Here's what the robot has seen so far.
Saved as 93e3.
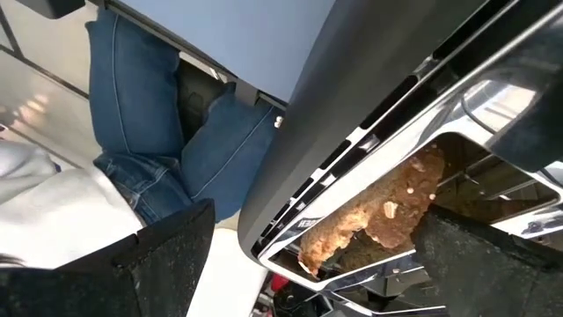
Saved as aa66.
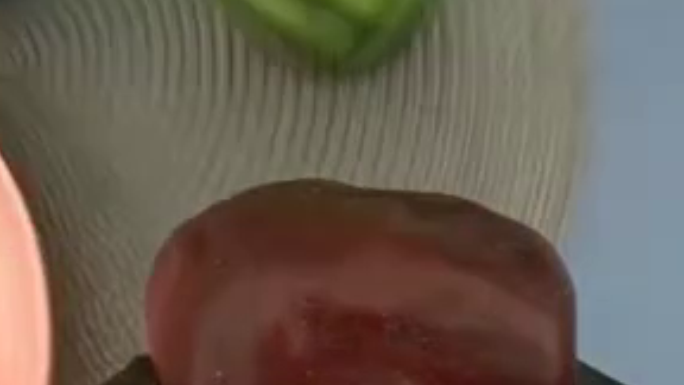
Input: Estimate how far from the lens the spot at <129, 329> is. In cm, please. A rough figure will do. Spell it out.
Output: twenty-two centimetres
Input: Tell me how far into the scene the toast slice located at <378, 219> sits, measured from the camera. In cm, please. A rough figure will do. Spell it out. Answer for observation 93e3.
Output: ten centimetres
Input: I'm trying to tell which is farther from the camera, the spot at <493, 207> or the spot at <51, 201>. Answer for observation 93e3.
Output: the spot at <51, 201>
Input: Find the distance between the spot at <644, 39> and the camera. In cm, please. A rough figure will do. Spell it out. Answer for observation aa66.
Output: twenty-three centimetres
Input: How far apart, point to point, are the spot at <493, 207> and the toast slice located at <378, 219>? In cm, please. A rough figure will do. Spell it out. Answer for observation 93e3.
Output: three centimetres
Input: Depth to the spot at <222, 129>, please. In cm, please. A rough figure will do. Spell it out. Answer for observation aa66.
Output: twenty-three centimetres
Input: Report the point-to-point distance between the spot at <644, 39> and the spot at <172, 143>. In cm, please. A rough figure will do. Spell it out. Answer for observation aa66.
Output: fourteen centimetres
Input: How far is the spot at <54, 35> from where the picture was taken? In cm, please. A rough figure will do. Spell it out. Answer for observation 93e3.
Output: one hundred sixty-nine centimetres
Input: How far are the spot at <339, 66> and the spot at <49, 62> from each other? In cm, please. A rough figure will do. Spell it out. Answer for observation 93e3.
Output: two hundred fifty-three centimetres
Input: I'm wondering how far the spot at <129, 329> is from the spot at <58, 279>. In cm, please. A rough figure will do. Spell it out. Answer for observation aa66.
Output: three centimetres
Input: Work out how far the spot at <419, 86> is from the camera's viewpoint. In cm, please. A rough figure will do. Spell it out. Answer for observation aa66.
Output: twenty-three centimetres
